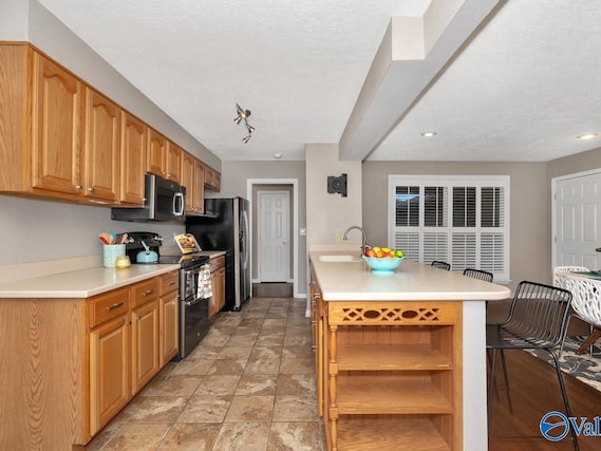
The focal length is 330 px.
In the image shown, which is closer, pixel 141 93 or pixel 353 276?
pixel 353 276

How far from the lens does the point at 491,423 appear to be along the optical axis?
1988 mm

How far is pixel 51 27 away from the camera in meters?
1.88

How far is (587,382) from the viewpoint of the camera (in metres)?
2.44

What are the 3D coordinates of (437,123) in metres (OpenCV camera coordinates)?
(1.46, -1.09, 3.47)

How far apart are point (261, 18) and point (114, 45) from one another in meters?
1.03

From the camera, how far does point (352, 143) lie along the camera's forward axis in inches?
138

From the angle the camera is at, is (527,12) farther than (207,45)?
No

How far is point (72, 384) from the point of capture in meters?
1.71

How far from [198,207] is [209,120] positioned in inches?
46.8

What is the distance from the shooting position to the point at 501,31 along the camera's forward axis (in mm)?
1832

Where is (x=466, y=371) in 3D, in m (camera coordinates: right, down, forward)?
(0.75, 0.66, 1.47)

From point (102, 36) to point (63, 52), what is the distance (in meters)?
0.24

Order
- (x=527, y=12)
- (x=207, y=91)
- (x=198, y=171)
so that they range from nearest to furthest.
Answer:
1. (x=527, y=12)
2. (x=207, y=91)
3. (x=198, y=171)

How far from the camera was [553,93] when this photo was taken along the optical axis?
2653 mm

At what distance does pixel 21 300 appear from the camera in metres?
1.73

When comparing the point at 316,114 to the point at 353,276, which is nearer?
the point at 353,276

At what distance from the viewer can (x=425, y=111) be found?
3134 millimetres

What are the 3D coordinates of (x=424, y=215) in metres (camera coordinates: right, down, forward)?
(2.07, -0.16, 5.48)

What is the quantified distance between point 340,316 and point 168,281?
5.91ft

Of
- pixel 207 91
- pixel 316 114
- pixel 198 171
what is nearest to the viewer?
pixel 207 91

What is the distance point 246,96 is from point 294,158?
99.3 inches

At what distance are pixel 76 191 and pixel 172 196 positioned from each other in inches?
53.1
